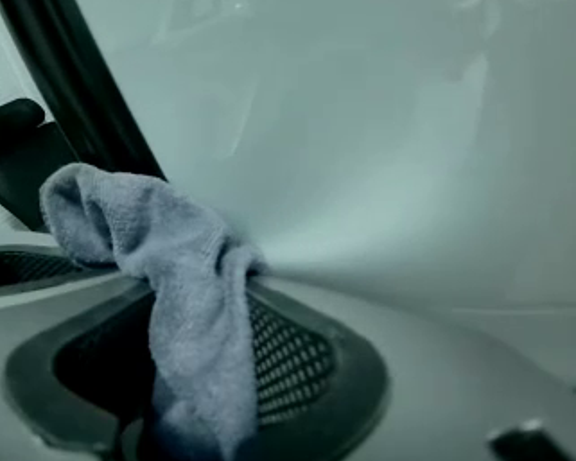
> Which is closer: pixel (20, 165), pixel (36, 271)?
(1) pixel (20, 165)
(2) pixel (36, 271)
2
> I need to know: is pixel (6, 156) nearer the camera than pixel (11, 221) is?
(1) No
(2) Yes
2
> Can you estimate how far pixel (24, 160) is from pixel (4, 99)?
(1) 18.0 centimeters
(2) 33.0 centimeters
2
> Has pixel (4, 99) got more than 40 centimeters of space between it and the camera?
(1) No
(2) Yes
2
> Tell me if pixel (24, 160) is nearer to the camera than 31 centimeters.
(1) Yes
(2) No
2
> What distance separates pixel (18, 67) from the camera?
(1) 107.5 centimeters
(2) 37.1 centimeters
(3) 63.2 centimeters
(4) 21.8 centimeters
3
